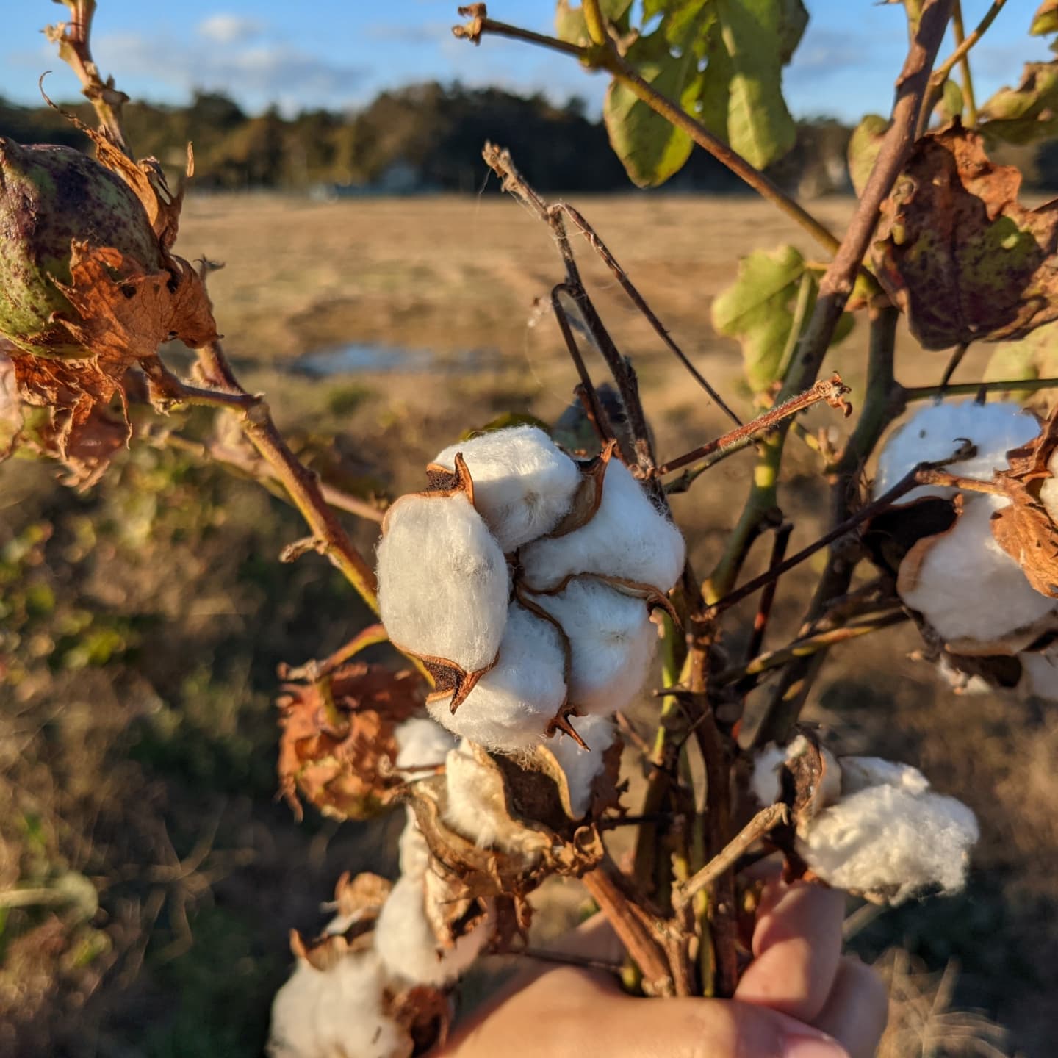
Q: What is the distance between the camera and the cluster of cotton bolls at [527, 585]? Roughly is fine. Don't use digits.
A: Two hundred fifty-four millimetres.
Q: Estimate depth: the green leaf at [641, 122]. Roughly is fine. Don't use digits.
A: Three hundred forty-six millimetres.
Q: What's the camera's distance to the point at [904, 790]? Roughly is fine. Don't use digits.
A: Three hundred forty-five millimetres.
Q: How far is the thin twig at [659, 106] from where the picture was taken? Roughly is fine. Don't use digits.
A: Two hundred ninety-six millimetres.
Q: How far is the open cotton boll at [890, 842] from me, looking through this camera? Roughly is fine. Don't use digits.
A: Three hundred thirty-six millimetres.
